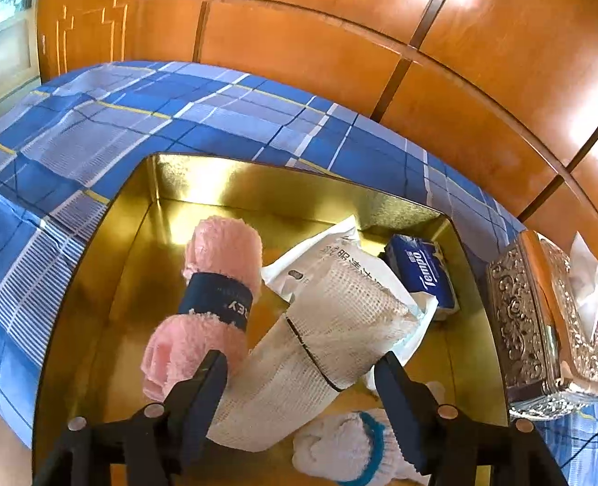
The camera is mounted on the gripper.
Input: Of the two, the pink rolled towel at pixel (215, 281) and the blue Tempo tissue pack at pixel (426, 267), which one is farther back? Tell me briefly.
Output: I think the blue Tempo tissue pack.
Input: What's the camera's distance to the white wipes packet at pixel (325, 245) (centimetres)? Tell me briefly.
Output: 19.8 centimetres, roughly.
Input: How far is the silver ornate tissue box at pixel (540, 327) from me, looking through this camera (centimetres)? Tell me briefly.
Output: The silver ornate tissue box at pixel (540, 327) sits about 15.7 centimetres away.
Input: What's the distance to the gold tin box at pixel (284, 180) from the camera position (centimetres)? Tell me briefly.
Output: The camera is 22.6 centimetres from the gold tin box at pixel (284, 180).
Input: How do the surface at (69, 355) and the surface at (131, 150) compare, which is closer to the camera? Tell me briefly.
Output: The surface at (69, 355) is closer.
